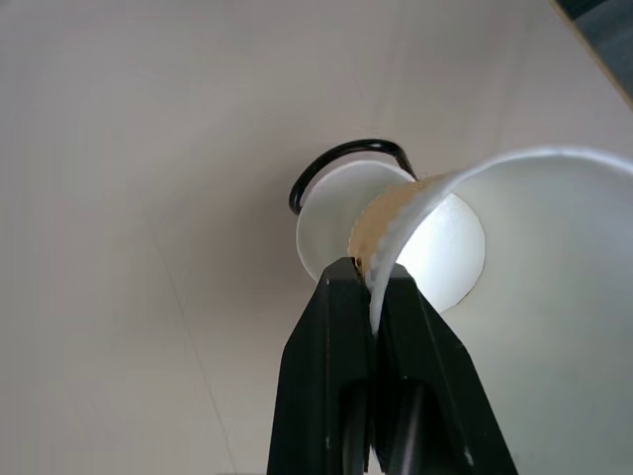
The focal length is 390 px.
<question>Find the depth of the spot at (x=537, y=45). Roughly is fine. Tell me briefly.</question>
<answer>Roughly 28 centimeters from the viewpoint.</answer>
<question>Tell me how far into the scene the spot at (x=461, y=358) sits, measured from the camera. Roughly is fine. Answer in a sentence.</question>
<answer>It's roughly 6 centimeters from the lens.</answer>
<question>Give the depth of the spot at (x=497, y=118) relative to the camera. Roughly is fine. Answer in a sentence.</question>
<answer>I'd say 28 centimeters.</answer>
